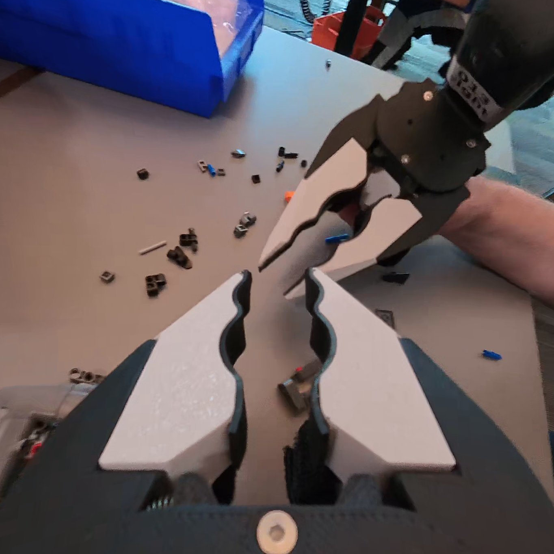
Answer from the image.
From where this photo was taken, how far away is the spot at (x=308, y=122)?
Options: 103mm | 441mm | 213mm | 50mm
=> 441mm
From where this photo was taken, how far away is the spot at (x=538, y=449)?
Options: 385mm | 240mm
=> 240mm
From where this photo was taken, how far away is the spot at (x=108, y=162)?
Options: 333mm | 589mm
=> 333mm
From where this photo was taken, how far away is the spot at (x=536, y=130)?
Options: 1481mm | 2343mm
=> 2343mm
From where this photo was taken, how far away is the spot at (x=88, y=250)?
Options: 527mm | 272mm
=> 272mm
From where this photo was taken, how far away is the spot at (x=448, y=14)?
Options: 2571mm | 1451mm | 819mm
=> 1451mm
